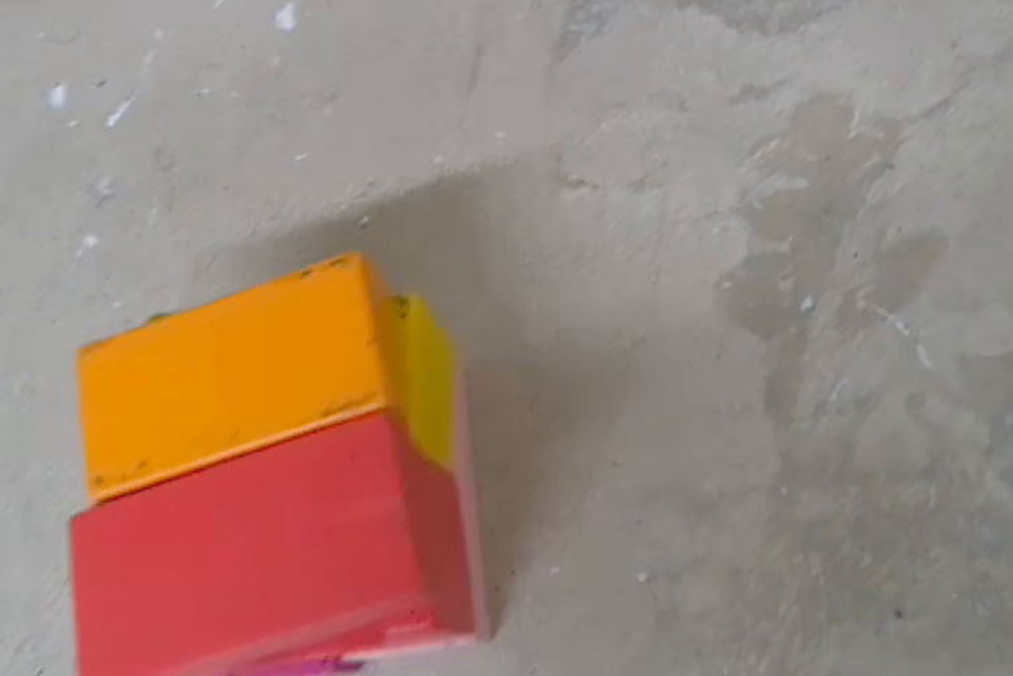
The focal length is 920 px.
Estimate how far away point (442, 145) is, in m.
0.233
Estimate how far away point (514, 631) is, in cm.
19.5
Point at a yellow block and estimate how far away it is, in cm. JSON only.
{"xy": [278, 363], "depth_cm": 15.8}
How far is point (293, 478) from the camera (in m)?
0.150
